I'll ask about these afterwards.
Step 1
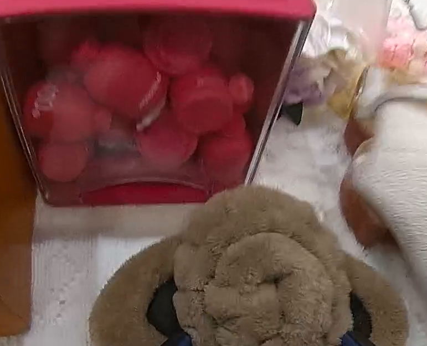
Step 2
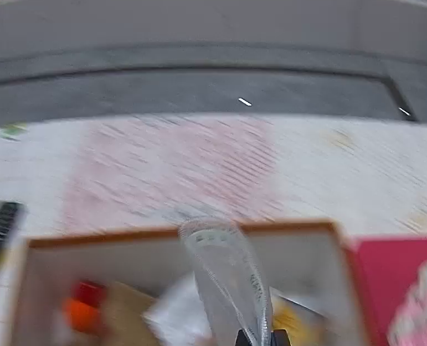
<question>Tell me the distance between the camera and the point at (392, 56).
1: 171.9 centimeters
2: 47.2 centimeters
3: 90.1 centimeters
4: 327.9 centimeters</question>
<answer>1: 171.9 centimeters</answer>
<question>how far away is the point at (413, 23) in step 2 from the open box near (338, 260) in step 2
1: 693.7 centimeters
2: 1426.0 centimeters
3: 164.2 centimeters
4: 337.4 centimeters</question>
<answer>3: 164.2 centimeters</answer>
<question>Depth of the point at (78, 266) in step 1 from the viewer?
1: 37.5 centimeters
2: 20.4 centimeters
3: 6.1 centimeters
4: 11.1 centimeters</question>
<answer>2: 20.4 centimeters</answer>
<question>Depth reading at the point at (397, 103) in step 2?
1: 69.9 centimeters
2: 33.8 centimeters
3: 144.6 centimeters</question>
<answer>3: 144.6 centimeters</answer>
